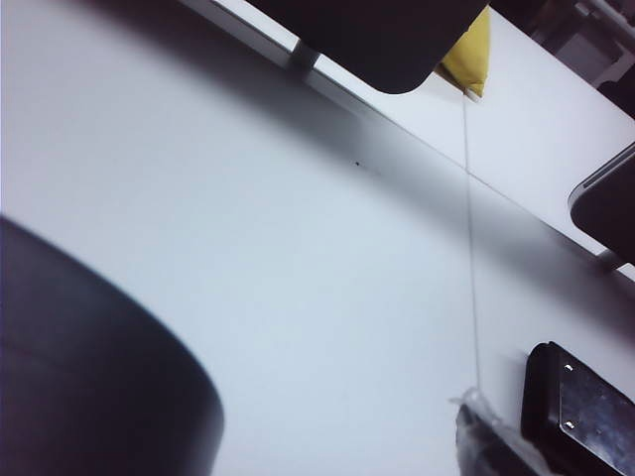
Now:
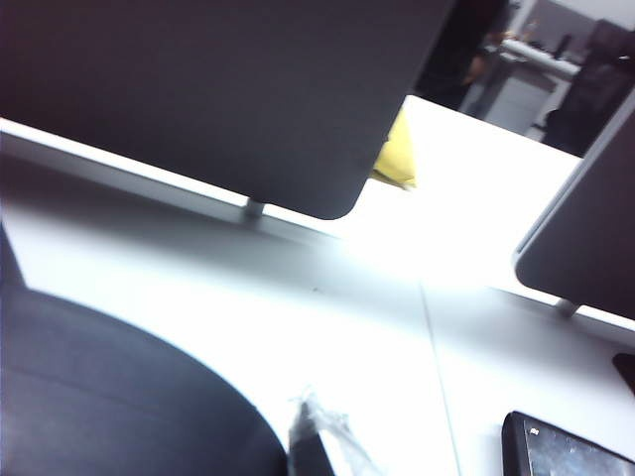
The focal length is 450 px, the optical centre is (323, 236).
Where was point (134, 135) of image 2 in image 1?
out of view
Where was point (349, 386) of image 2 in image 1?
[379, 270]
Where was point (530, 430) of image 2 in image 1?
[565, 365]
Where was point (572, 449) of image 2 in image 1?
[604, 396]
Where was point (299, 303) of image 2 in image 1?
[337, 172]
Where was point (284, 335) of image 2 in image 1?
[317, 198]
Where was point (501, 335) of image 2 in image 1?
[540, 269]
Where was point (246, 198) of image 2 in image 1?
[296, 40]
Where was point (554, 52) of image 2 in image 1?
[629, 16]
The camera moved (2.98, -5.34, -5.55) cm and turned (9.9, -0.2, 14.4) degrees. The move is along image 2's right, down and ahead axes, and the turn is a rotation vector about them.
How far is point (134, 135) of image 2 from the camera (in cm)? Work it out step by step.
Same point in image 1: out of view, so can't triangulate
Depth by eye ≈ 44.8 cm
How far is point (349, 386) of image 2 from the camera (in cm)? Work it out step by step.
Same point in image 1: (379, 270)
Lens distortion: small
Without the rotation = (379, 270) rotated by (-9.9, 0.2, -14.4) degrees = (399, 333)
Disparity in y = 333 − 386 = -53 px
Pixels from centre = 333 − 236 = 97 px
Depth = (focal length × move down − pixels from centre × move ahead) / disparity = (450 × (-5.34) − 97 × (-5.55)) / (-53) = (-2403 − (-538.35)) / (-53) = -1864.65 / (-53) = 35.2 cm
